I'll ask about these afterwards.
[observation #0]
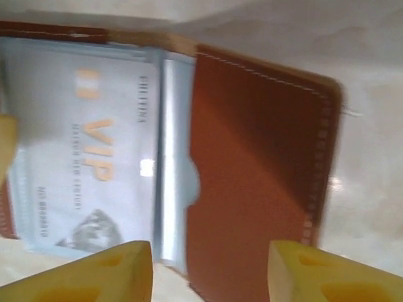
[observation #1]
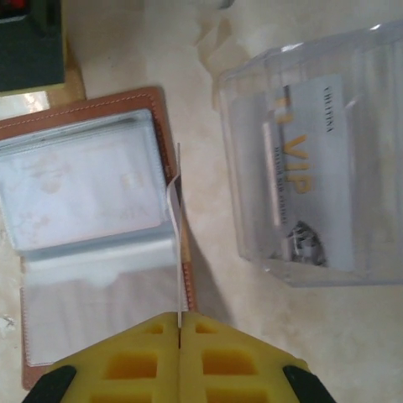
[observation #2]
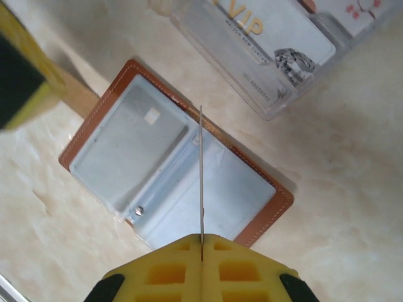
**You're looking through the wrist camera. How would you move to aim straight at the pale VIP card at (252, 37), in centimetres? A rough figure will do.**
Translate 3 centimetres to the right and 7 centimetres up.

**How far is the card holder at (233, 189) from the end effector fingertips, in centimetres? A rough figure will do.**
approx 8 centimetres

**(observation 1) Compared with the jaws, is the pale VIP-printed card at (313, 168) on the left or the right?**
Should be right.

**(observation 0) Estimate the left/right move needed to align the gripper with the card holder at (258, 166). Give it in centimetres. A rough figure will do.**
Roughly 2 centimetres to the right for the card holder at (258, 166).

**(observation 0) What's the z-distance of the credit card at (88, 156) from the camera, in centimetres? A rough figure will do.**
It's about 16 centimetres away.

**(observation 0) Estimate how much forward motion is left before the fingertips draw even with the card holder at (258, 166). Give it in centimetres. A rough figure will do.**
5 centimetres from the fingertips.

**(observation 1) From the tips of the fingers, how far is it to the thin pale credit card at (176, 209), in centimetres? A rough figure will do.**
About 10 centimetres straight-line.

